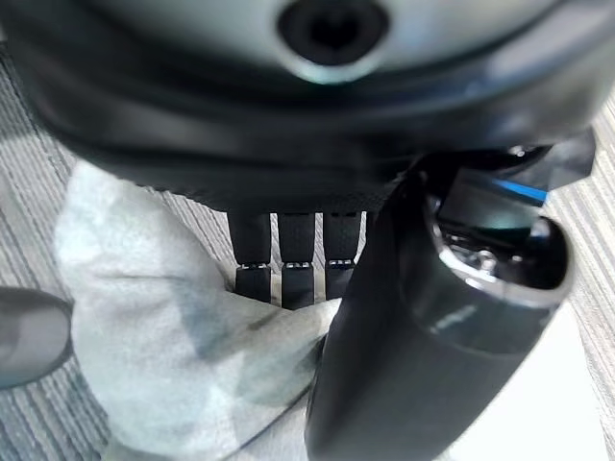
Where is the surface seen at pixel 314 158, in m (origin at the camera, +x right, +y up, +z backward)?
(-0.001, 0.017, -0.060)

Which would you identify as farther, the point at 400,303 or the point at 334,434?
the point at 334,434

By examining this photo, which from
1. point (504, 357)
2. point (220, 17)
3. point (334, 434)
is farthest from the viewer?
point (334, 434)

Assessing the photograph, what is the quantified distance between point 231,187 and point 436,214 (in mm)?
50

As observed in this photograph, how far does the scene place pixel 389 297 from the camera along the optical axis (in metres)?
0.067

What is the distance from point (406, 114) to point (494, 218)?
0.031m

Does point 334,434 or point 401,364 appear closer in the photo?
point 401,364

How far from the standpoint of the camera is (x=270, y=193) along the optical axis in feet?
0.259

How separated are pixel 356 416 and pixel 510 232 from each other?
0.060 metres

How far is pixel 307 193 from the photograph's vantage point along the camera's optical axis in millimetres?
79

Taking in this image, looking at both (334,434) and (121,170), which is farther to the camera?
(334,434)

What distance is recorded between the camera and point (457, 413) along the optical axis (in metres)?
0.071

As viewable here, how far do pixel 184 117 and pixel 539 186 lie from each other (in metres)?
0.075

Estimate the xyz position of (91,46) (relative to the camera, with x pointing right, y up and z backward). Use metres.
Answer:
(-0.036, 0.030, -0.045)

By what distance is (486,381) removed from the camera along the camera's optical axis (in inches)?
2.57

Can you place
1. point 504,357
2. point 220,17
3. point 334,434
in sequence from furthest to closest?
point 334,434, point 504,357, point 220,17

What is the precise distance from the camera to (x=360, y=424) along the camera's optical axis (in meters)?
0.078

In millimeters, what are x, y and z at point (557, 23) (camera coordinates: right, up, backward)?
(37, 34, -44)

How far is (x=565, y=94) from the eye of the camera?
5.3cm

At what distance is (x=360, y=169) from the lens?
65 mm

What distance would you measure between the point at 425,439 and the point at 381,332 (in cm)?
3.6

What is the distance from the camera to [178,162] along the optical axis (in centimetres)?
6.3

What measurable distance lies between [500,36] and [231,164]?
0.175ft
